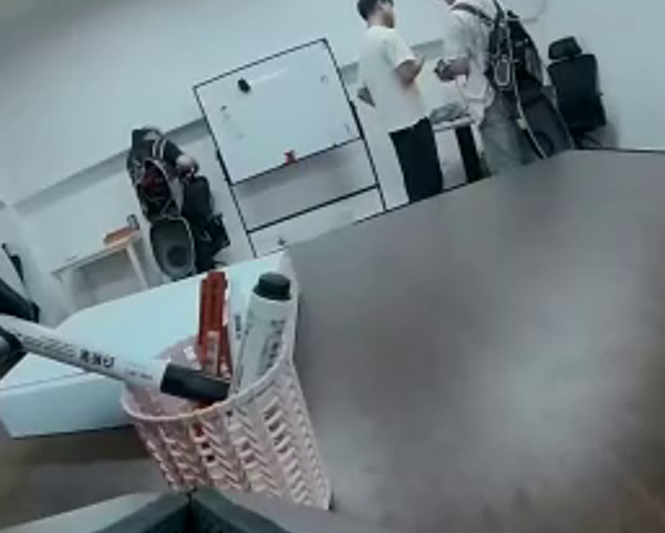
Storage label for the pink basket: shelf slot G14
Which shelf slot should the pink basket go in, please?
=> Slot G14
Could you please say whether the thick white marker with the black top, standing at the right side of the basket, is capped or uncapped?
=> Capped
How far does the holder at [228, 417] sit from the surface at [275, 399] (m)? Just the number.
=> 0.02
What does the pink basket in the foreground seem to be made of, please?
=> Plastic
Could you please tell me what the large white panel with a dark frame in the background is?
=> It is a whiteboard.
